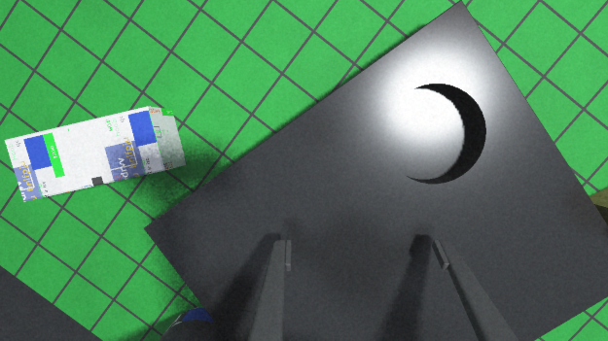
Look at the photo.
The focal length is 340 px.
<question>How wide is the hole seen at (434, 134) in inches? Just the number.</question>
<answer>2.0</answer>
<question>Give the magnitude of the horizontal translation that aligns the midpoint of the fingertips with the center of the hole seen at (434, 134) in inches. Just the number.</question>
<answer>2.5</answer>
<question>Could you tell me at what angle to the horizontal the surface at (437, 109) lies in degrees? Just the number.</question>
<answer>0</answer>
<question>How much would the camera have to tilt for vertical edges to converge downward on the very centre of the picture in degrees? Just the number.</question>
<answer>8</answer>
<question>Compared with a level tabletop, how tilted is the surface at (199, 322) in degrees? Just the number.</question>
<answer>90</answer>
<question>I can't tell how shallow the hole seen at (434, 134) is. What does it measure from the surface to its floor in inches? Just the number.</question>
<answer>0.6</answer>
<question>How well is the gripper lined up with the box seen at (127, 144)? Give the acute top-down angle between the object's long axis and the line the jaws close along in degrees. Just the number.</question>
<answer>13</answer>
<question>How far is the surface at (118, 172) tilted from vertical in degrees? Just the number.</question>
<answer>90</answer>
